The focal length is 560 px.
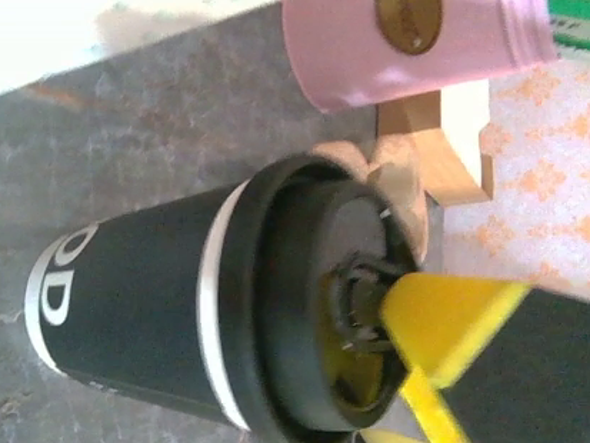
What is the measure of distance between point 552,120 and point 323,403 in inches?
30.08

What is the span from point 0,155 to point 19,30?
0.271 feet

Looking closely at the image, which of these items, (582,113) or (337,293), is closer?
(337,293)

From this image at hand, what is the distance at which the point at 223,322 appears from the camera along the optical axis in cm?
13.2

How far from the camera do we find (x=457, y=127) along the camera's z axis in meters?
0.552

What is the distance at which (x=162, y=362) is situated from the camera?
0.485 feet

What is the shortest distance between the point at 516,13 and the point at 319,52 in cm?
11.8

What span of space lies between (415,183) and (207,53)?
224 millimetres

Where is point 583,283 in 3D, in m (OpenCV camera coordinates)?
(0.345, 0.076, 0.707)

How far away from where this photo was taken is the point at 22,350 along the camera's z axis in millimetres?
194

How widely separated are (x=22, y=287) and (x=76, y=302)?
3.7 cm

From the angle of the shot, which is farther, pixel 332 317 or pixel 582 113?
pixel 582 113

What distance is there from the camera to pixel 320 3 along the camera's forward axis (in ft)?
1.224

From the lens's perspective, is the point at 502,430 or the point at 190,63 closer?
the point at 502,430

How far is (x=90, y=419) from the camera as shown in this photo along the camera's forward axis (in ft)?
0.714

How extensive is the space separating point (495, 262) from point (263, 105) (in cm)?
51.1

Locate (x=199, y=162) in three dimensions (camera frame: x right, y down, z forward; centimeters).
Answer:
(-5.1, -3.1, 29.7)

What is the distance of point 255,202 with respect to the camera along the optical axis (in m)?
0.140

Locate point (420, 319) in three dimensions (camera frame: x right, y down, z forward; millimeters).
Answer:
(34, 27, 154)

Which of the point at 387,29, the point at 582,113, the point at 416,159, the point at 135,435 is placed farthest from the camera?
the point at 582,113

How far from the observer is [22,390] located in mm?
192

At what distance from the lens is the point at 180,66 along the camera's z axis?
29.1cm

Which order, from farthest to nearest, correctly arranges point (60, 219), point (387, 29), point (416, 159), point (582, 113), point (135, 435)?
point (582, 113), point (416, 159), point (387, 29), point (135, 435), point (60, 219)
